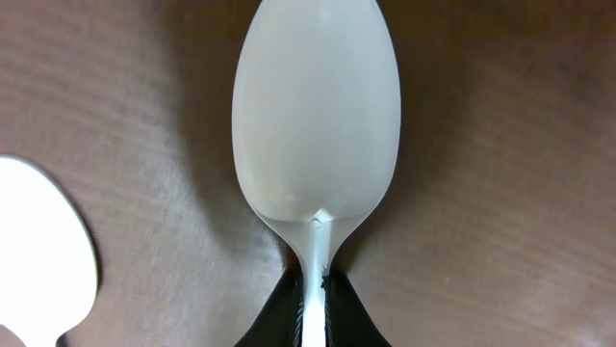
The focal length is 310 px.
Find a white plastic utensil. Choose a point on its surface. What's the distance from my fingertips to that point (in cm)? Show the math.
Where the fingertips would meet: at (307, 285), depth: about 9.5 cm
White plastic utensil: at (318, 90), depth: about 6.4 cm
Ahead = object depth - fingertip depth = 6.4 - 9.5 = -3.1 cm
Right of the fingertips: about 0.3 cm
Down from the fingertips: about -5.1 cm
Straight-line distance = sqrt(ahead^2 + right^2 + down^2) = sqrt((-3.1)^2 + 0.3^2 + (-5.1)^2) = 6.0 cm
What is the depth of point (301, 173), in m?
0.07
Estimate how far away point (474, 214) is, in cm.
8.6
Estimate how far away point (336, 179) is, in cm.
7.4
